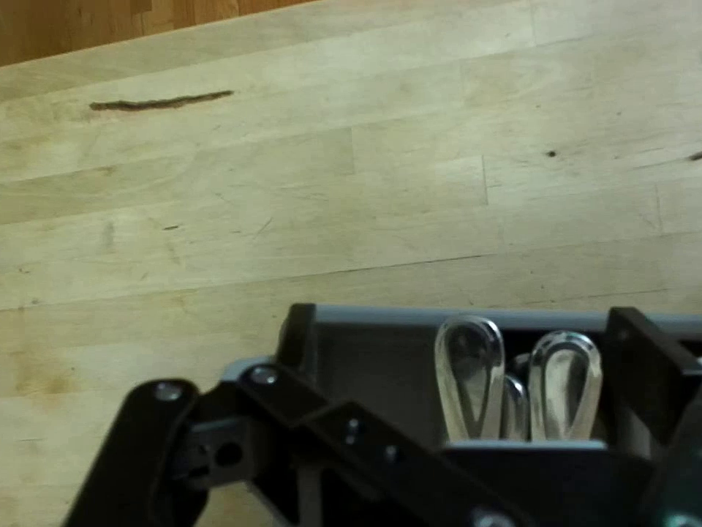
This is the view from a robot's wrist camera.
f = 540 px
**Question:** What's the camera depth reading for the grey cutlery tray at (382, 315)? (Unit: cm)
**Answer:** About 20.7 centimeters

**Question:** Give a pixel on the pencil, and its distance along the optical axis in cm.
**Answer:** I can't find the pencil in this picture.

